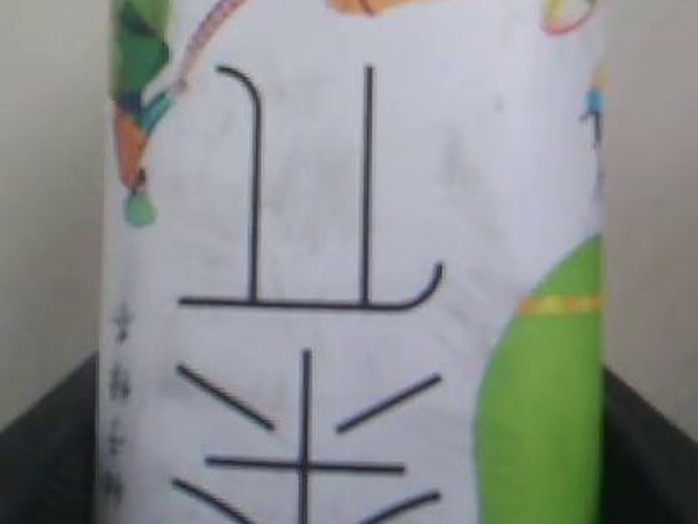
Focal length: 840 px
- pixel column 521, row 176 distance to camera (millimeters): 84
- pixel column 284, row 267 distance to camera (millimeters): 84
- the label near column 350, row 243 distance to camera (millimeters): 83
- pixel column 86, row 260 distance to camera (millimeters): 191
